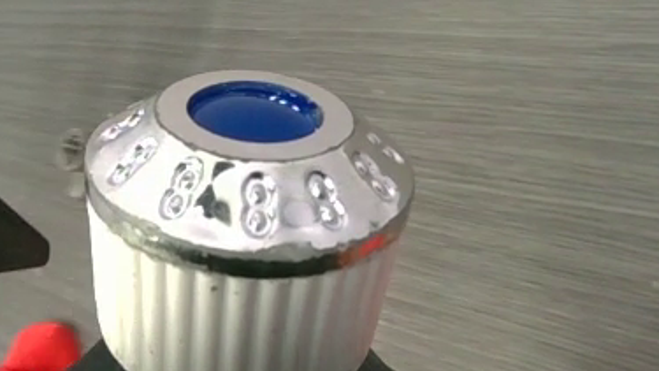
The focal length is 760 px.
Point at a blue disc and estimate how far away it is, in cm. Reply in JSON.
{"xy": [259, 113], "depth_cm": 9.6}
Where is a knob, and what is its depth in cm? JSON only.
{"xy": [248, 183], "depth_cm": 8.3}
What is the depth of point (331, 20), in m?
0.393
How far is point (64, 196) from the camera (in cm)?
52.0
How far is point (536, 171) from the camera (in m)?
0.307
